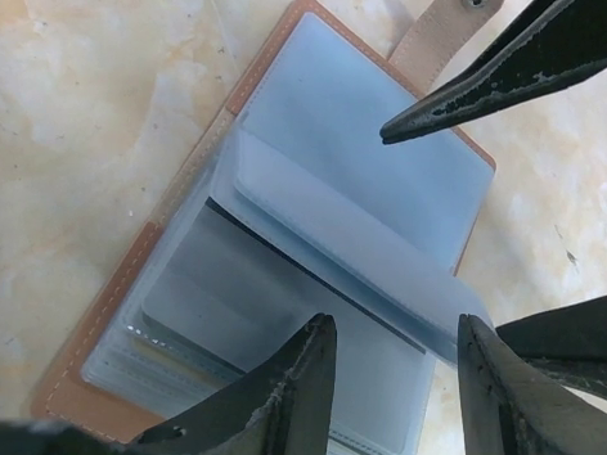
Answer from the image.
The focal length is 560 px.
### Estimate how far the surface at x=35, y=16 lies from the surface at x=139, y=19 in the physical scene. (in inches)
around 1.1 in

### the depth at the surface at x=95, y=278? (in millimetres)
around 158 mm

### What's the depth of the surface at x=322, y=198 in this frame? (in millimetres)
around 155 mm

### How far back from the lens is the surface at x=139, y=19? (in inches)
around 7.1 in

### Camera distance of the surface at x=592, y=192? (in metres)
around 0.270 m

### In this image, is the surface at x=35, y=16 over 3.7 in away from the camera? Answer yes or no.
yes

